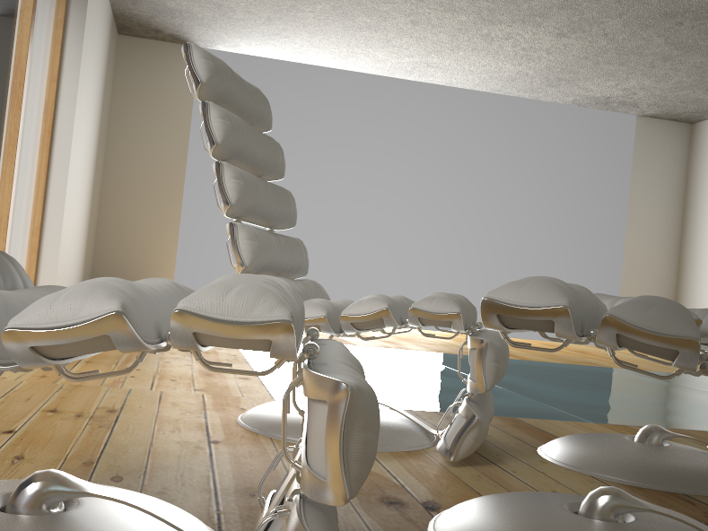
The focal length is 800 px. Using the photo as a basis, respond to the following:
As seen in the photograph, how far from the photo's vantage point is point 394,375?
11.8 feet

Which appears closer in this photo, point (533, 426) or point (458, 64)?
point (533, 426)

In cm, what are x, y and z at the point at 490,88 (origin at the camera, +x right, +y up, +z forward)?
(135, 176, 788)

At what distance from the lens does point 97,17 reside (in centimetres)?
574

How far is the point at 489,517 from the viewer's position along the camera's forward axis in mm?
1282

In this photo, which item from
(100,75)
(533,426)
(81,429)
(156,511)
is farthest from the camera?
(100,75)

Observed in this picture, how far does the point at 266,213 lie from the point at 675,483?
1.23 metres

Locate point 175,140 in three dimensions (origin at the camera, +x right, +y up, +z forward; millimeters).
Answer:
(-1665, 1167, 7373)

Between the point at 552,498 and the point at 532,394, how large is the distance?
2.09m

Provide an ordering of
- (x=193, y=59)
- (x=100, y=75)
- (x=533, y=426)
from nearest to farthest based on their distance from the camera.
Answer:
(x=193, y=59)
(x=533, y=426)
(x=100, y=75)

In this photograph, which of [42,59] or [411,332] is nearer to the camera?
[42,59]

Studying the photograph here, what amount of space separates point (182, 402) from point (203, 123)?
813mm

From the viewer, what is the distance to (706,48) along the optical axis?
611 cm

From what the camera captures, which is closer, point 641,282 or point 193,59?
point 193,59

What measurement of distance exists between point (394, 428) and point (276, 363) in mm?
1192

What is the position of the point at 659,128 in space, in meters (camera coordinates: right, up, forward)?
(3.23, 1.45, 8.45)

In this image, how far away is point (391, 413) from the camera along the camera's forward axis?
218 centimetres

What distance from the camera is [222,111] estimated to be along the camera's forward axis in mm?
2021

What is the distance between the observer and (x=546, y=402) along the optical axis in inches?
126

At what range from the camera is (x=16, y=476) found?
1.39 metres

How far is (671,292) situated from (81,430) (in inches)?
306

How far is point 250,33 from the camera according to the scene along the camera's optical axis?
6.84m

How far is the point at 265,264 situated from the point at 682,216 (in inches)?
294
